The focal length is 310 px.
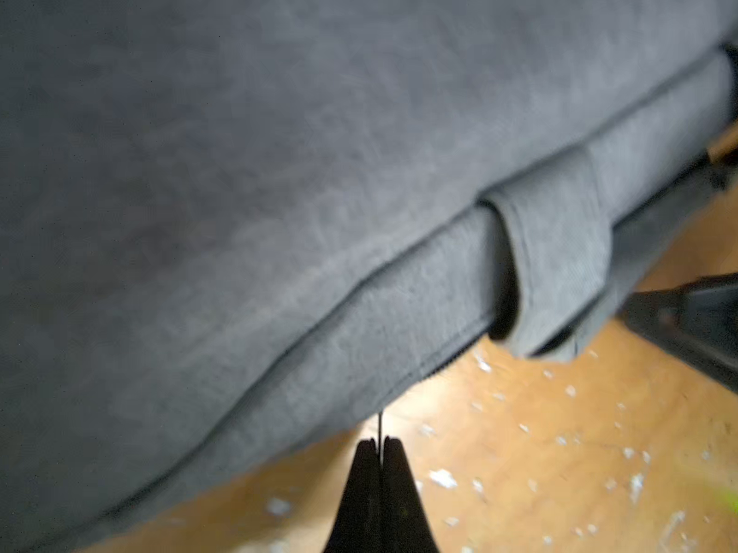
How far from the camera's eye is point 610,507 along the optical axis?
0.154 m

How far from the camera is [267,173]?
0.065 meters

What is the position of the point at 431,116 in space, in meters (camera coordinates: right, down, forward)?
(0.014, -0.034, 0.069)

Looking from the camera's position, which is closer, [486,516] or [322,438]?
[322,438]

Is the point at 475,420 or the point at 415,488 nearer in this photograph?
the point at 415,488

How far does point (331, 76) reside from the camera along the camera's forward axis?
2.56 inches

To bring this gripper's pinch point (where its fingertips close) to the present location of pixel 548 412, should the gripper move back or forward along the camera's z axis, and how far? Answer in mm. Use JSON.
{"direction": "forward", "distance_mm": 45}

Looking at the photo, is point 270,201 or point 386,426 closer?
point 270,201

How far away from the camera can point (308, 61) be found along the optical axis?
0.212 ft

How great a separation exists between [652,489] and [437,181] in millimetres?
207

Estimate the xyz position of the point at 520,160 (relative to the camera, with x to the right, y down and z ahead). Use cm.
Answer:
(4.0, -2.9, 8.2)

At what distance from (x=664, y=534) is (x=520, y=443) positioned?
0.118 m

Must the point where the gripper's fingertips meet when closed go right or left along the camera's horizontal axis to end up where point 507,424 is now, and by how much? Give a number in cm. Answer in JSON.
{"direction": "right", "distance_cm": 5.9}

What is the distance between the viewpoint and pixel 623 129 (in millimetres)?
96

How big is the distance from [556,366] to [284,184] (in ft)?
0.462

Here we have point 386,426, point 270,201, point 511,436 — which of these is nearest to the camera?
point 270,201

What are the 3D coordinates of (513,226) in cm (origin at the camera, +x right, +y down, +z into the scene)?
(3.6, -1.2, 7.7)

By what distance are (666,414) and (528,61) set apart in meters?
0.196

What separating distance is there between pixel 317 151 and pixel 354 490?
0.073m

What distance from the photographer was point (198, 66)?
0.065m

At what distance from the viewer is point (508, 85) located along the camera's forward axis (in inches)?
2.96

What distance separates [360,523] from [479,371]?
0.258 ft

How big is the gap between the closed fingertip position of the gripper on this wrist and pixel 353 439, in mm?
11

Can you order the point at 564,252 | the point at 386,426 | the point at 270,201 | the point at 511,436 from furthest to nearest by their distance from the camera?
the point at 511,436 > the point at 386,426 > the point at 564,252 > the point at 270,201

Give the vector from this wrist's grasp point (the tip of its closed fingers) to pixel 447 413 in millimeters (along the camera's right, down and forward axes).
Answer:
(31, 0, 25)

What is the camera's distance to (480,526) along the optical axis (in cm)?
12.6

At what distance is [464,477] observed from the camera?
12.4cm
